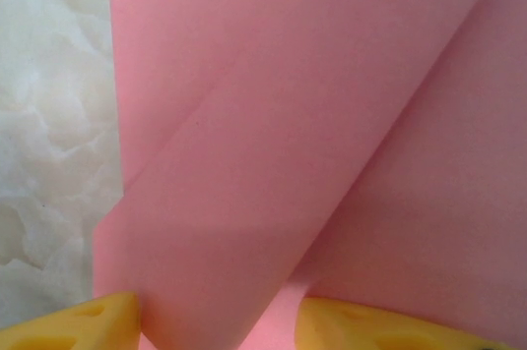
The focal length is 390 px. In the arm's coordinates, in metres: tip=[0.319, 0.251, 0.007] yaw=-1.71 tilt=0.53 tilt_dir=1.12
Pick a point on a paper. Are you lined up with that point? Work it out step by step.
Paper: at (281, 119)
Spot straight below the gripper: (226, 309)
Offset right in the image ≈ 0.011 m
Offset up in the image ≈ 0.047 m
Image right, in the arm's axes = (cos(yaw), sin(yaw)) = (cos(-1.71), sin(-1.71)) = (-0.139, -0.990)
Image up, in the arm's axes = (-sin(yaw), cos(yaw)) = (0.990, -0.139)
Move = offset right × image right + offset up × image up = 0.011 × (-0.139, -0.990) + 0.047 × (0.990, -0.139) = (0.045, -0.017) m
Goal = tip + move = (0.319, 0.251) + (0.045, -0.017) = (0.364, 0.234) m
Length of the move = √(0.045² + (-0.017)²) = 0.048 m
Lined up (within 0.02 m)? 0.048 ≥ 0.02, so no
